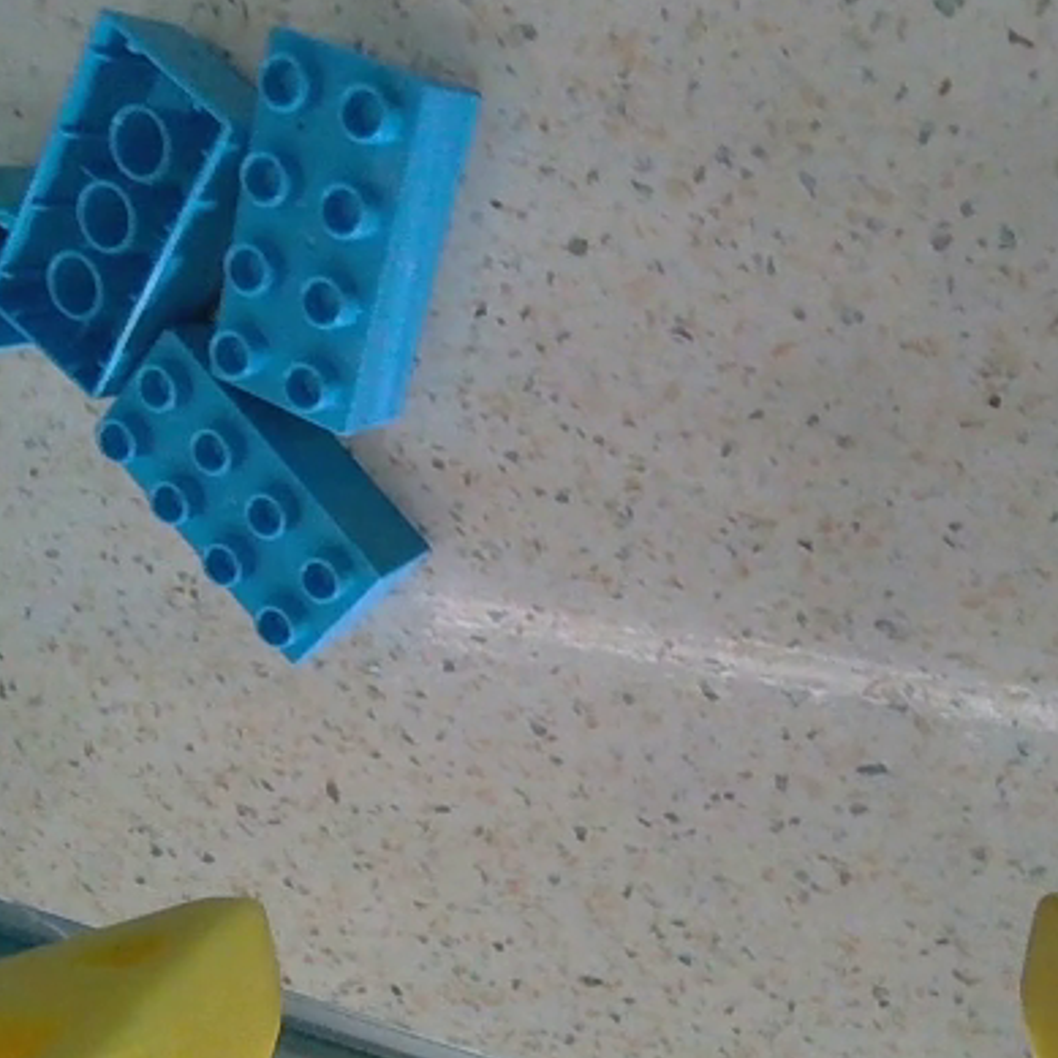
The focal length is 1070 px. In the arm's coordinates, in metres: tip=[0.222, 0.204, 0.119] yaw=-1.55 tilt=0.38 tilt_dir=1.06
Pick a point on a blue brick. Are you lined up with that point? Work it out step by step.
Blue brick: at (352, 164)
Spot straight below the gripper: (842, 593)
Error right in the picture ≈ -0.081 m
Error up in the picture ≈ 0.075 m
Picture right, in the arm's axes = (cos(yaw), sin(yaw)) = (cos(-1.55), sin(-1.55)) = (0.021, -1.000)
Picture up, in the arm's axes = (-sin(yaw), cos(yaw)) = (1.000, 0.021)
Move = error right × picture right + error up × picture up = -0.081 × (0.021, -1.000) + 0.075 × (1.000, 0.021) = (0.073, 0.083) m
Goal = tip + move = (0.222, 0.204) + (0.073, 0.083) = (0.295, 0.287) m
Length of the move = √(0.073² + 0.083²) = 0.111 m
Lined up (within 0.02 m)? 0.111 ≥ 0.02, so no
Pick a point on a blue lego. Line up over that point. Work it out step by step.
Blue lego: at (112, 257)
Spot straight below the gripper: (842, 593)
Error right in the picture ≈ -0.138 m
Error up in the picture ≈ 0.061 m
Picture right, in the arm's axes = (cos(yaw), sin(yaw)) = (cos(-1.55), sin(-1.55)) = (0.021, -1.000)
Picture up, in the arm's axes = (-sin(yaw), cos(yaw)) = (1.000, 0.021)
Move = error right × picture right + error up × picture up = -0.138 × (0.021, -1.000) + 0.061 × (1.000, 0.021) = (0.058, 0.139) m
Goal = tip + move = (0.222, 0.204) + (0.058, 0.139) = (0.280, 0.343) m
Length of the move = √(0.058² + 0.139²) = 0.151 m
Already lined up (within 0.02 m)? 0.151 ≥ 0.02, so no
